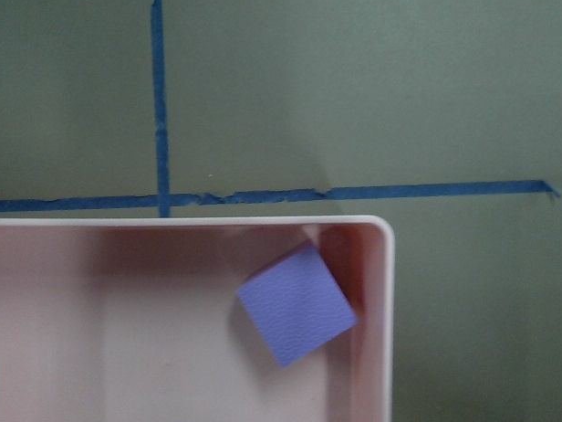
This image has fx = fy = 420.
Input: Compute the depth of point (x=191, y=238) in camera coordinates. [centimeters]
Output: about 34.9 cm
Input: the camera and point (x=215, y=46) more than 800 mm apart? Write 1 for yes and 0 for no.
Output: 0
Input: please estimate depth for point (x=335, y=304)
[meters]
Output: about 0.285 m
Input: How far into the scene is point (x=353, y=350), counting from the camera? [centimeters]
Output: about 34.0 cm
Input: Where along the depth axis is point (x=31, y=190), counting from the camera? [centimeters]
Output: about 35.8 cm
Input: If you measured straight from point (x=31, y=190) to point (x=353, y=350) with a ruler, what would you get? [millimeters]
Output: about 299 mm
